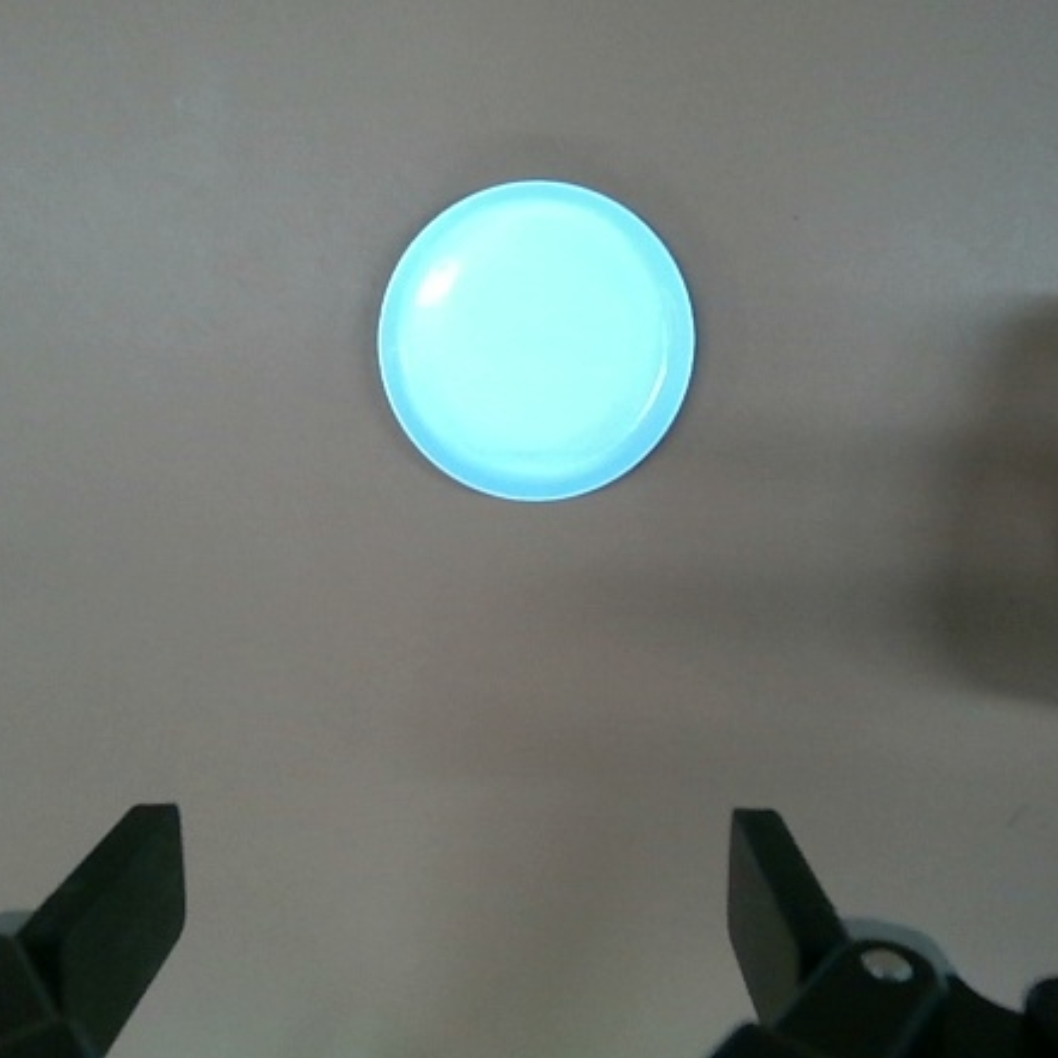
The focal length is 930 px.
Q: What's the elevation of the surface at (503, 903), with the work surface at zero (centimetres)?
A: 0.0
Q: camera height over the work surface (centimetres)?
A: 57.3
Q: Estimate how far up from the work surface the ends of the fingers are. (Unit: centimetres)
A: 42.4
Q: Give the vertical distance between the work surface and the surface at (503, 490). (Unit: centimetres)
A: 1.6
